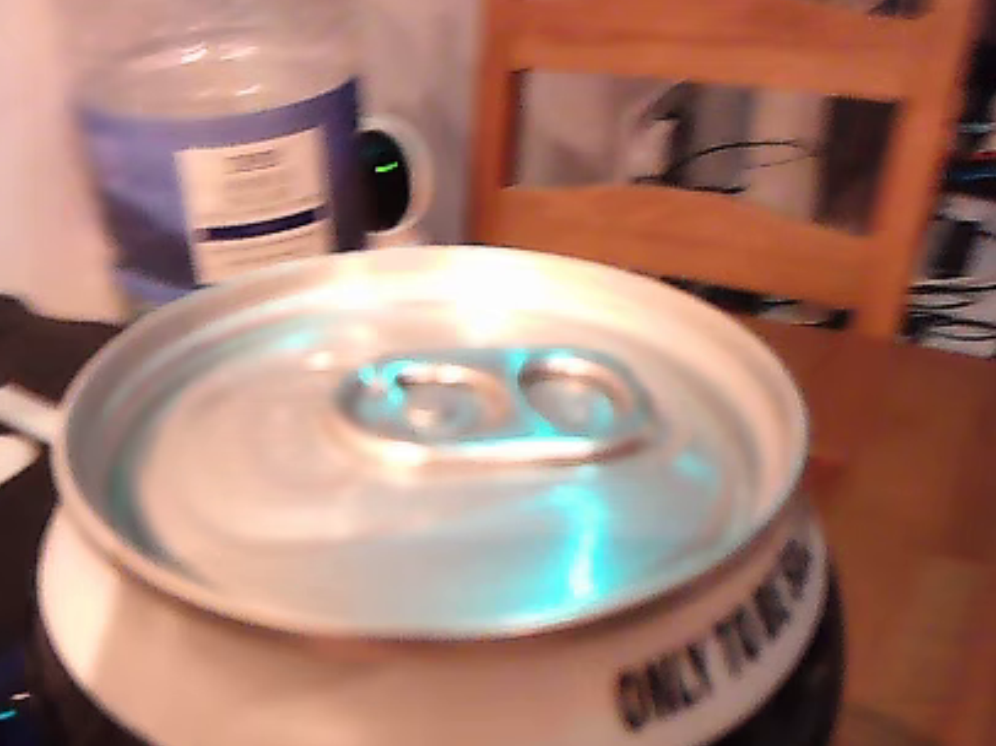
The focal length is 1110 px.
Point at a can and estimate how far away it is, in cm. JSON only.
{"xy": [440, 688], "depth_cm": 6.3}
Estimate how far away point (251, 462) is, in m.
0.078
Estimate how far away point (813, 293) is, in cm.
75.7
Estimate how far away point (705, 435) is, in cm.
8.4
